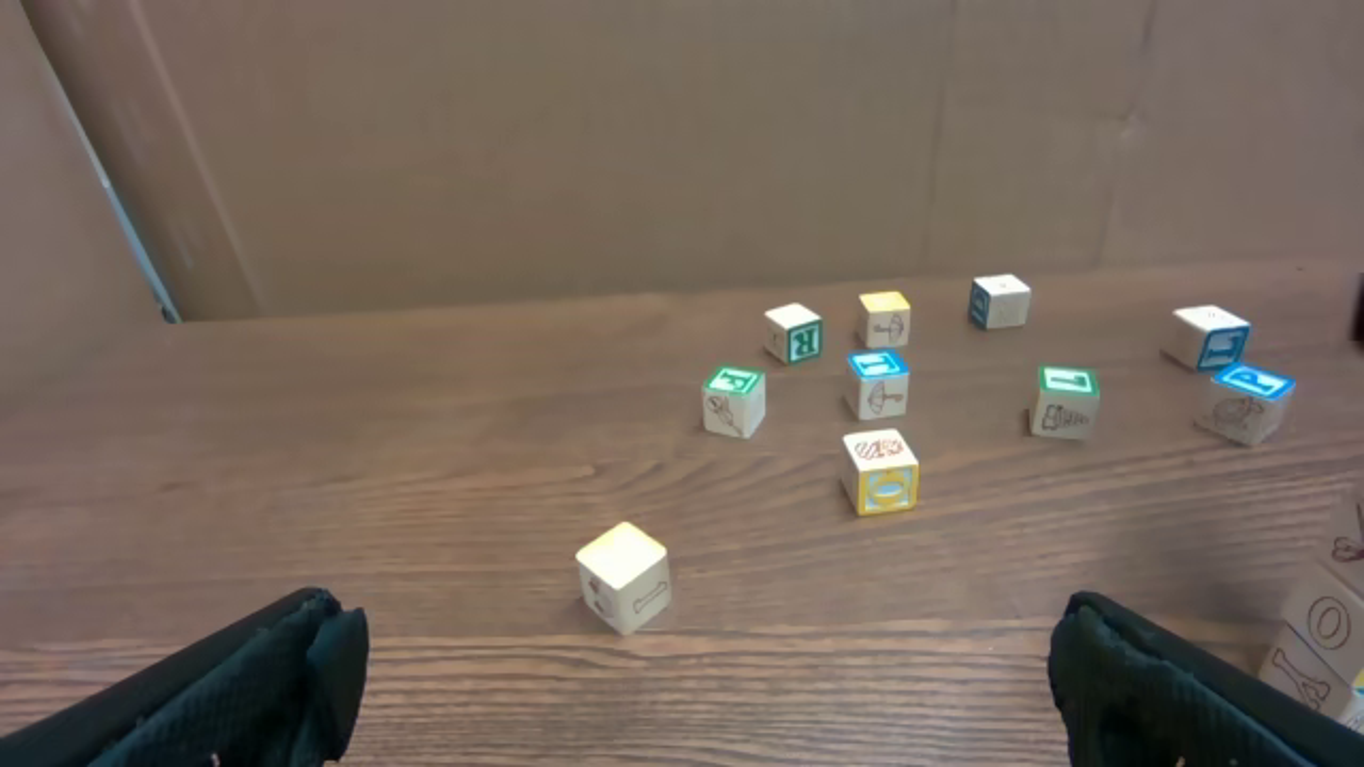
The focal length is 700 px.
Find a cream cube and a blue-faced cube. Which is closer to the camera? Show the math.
Cream cube: at (623, 561), depth ≈ 29.7 cm
Blue-faced cube: at (1247, 395), depth ≈ 36.6 cm
Depths: 29.7 < 36.6
Answer: cream cube
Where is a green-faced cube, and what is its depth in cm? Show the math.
Pixel: (1068, 384)
Endpoints: (1062, 438), (1069, 368)
Size in the image = √((1069 - 1062)² + (438 - 368)²) = 70 px
Actual size ≈ 4.0 cm
Depth = focal length × actual size / size in the image = 700 × 4.0 / 70 = 40.0 cm
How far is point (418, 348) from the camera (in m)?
0.570
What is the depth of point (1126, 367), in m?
0.455
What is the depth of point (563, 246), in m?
0.633
